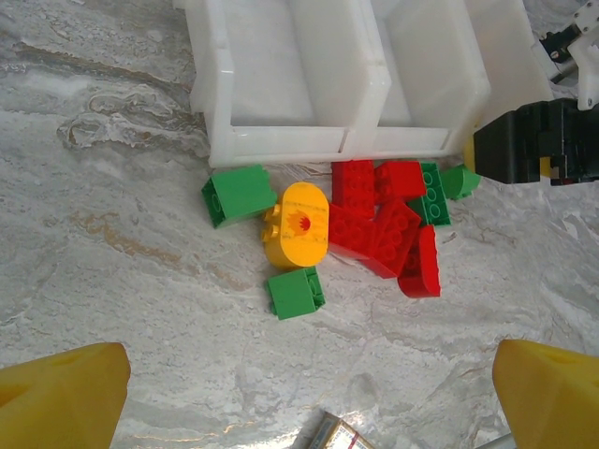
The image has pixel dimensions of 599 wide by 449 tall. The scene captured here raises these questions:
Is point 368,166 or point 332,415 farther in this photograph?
point 368,166

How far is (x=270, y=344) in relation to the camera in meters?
0.268

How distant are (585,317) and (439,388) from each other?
10.56 inches

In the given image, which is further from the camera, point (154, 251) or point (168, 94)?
point (168, 94)

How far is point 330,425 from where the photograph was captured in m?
0.262

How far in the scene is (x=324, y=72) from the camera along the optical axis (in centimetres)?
31.1

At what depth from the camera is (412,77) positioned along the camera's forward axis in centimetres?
38.3

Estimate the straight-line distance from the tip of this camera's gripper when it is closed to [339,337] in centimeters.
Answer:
21.2

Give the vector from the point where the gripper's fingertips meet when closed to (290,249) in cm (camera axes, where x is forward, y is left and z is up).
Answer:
(16.5, 1.1, 1.8)

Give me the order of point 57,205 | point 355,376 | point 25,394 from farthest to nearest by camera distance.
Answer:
point 355,376 > point 57,205 > point 25,394

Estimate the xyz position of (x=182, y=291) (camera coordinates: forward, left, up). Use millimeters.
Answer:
(248, 83, -45)

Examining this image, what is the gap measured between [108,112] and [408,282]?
27.2 centimetres

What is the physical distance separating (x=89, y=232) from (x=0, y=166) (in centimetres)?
6.2

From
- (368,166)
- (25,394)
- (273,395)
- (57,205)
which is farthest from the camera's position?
(368,166)

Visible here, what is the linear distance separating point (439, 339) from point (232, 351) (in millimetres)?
198

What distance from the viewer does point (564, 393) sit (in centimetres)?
6.8

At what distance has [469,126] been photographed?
1.131 feet

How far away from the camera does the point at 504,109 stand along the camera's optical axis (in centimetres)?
42.1

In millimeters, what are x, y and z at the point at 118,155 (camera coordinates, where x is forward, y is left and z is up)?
(249, 127, 47)

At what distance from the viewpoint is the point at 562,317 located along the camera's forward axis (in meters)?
0.437

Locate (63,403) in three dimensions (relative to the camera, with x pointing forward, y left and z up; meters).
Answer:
(0.070, 0.047, -0.035)

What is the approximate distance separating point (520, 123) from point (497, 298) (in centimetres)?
19.0

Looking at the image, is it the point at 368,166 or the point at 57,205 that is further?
the point at 368,166

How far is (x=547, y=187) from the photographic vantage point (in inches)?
19.12

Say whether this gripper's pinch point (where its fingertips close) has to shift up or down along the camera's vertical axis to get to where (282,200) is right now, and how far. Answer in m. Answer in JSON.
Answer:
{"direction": "up", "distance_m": 0.053}

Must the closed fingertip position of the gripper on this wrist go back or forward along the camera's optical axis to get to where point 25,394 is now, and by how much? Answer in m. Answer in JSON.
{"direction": "back", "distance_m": 0.027}

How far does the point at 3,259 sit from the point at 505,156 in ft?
1.191
